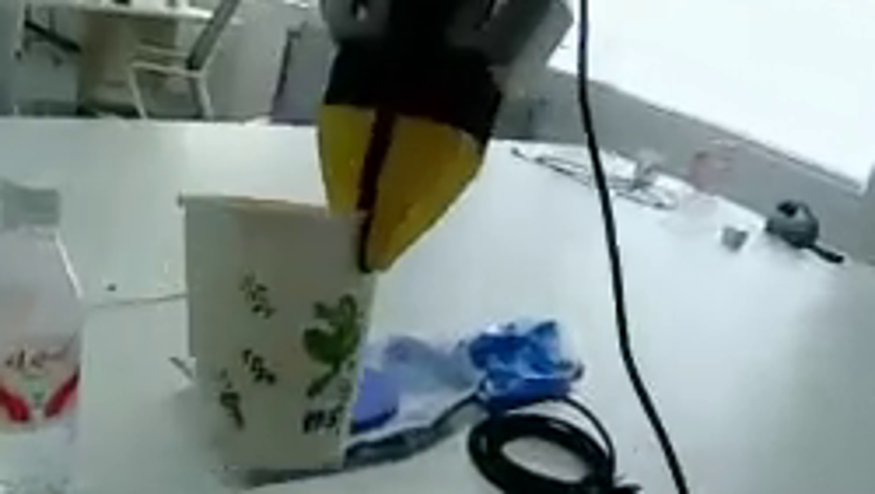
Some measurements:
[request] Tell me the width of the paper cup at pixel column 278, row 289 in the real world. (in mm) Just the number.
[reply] 53
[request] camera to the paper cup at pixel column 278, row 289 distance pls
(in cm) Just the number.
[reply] 20.7
